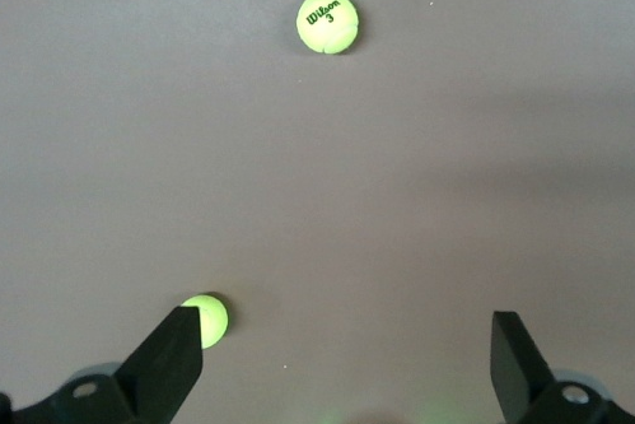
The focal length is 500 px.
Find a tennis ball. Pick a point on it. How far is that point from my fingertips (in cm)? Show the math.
Where the fingertips would meet: pixel (347, 338), depth ~ 16.4 cm
Tennis ball: pixel (327, 22), depth ~ 53.1 cm
Forward = object depth - fingertip depth = 53.1 - 16.4 = 36.7 cm
Right of the fingertips ~ -4.4 cm
Down from the fingertips ~ -20.2 cm
Distance = sqrt(forward**2 + right**2 + down**2) = sqrt(36.7**2 + (-4.4)**2 + (-20.2)**2) = 42.1 cm
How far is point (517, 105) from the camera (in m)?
0.608
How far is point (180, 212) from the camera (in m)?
0.646
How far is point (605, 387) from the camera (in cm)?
68.9
